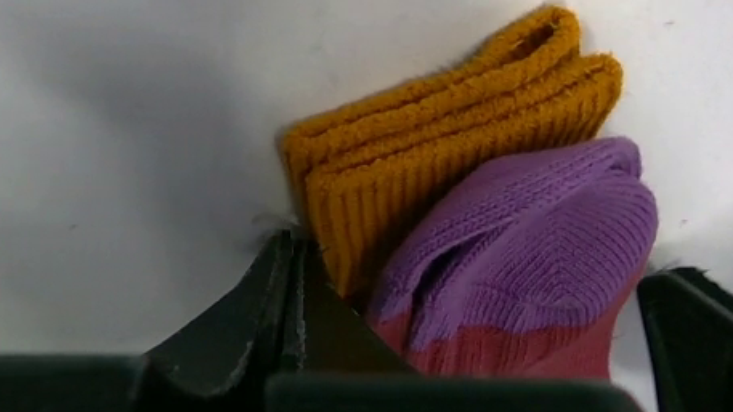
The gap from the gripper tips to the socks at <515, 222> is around five centimetres.
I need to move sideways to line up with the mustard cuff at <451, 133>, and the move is three centimetres right.
